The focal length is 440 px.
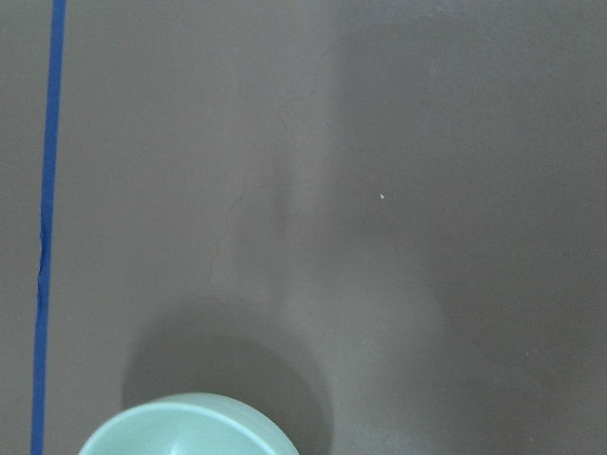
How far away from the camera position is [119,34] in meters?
0.277

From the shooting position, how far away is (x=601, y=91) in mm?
217

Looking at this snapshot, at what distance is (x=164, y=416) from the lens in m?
0.242

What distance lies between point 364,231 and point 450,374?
0.091m

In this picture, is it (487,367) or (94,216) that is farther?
(94,216)

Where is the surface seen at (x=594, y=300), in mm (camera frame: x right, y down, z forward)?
(147, 38, 221)

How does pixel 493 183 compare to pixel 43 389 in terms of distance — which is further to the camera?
pixel 43 389

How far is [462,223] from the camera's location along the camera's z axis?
23.4 cm

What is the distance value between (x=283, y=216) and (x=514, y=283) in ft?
0.428

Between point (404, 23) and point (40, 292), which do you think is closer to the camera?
point (404, 23)

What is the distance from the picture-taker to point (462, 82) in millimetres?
232

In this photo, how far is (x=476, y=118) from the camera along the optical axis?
0.231 m

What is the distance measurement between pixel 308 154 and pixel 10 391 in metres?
0.266

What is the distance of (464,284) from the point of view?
0.771 ft

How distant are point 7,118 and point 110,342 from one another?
0.169m

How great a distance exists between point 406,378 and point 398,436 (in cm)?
3.4

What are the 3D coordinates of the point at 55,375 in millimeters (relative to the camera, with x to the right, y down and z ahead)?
(-168, 102, 296)

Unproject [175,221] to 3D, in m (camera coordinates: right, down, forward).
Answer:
(-0.079, -0.003, 0.272)

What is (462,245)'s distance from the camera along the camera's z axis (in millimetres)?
235

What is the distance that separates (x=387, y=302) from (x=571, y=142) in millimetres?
125

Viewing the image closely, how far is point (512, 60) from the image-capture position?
22.6cm
